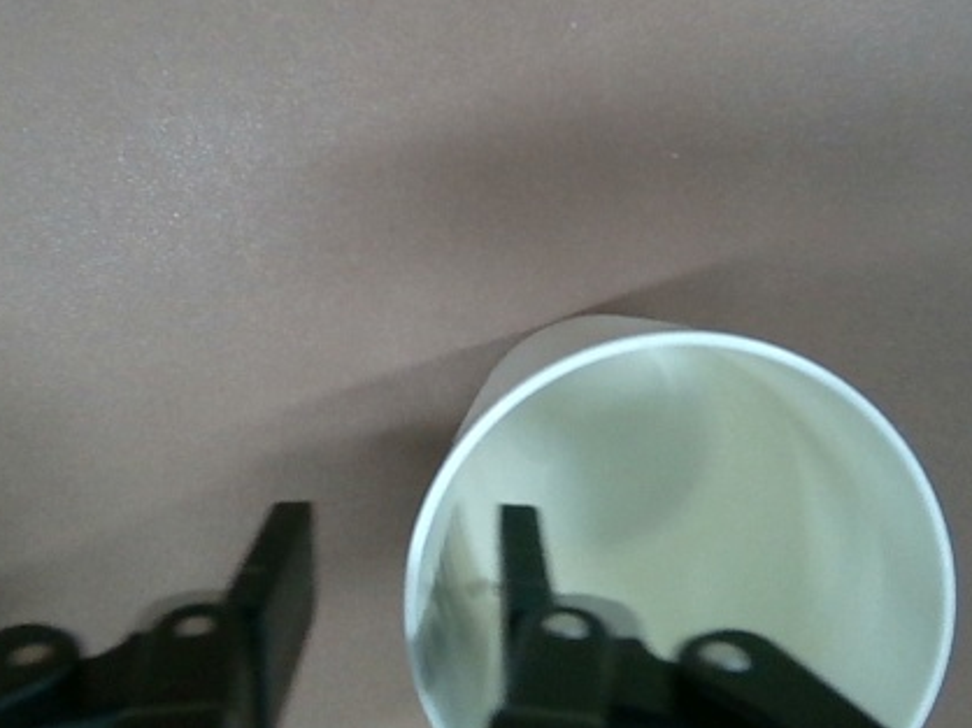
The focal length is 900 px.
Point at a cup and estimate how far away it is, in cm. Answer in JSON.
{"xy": [717, 487], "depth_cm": 19.9}
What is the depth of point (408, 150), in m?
0.203
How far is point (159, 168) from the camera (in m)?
0.203
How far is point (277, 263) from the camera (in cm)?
20.5
